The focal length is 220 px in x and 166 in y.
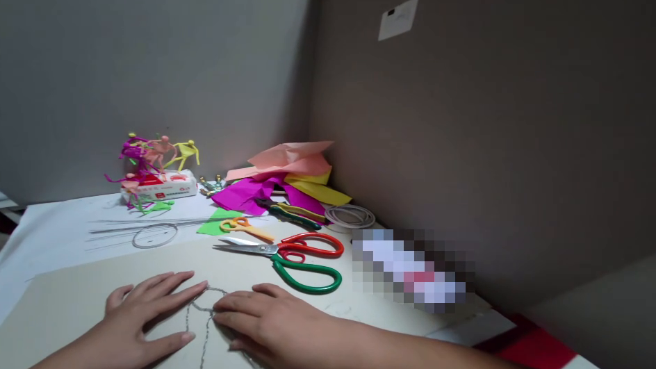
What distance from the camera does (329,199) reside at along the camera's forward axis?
0.529 m

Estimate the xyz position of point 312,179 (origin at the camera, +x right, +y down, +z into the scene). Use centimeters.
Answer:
(-4.2, -1.8, 56.3)

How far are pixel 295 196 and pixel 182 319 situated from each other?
1.211 feet

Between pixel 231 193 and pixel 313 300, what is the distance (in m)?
0.351

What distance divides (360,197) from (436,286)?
270 mm

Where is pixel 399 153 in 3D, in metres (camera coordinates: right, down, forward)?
(0.175, -0.104, 0.632)

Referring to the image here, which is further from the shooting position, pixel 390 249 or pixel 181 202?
pixel 181 202

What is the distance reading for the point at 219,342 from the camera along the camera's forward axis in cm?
20.7

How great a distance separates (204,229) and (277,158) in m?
0.285

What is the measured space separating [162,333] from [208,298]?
0.218 feet

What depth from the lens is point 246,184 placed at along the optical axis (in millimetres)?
525

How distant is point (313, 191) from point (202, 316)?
1.282ft

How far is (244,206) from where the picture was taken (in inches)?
18.85

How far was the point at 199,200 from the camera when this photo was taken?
18.84 inches

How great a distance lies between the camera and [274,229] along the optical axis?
40.2 centimetres

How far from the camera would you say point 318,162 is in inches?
22.01

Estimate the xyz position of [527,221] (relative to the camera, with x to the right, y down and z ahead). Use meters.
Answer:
(0.349, 0.094, 0.484)

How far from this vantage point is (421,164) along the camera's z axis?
607 millimetres

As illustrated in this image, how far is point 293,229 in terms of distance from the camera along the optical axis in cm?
41.1
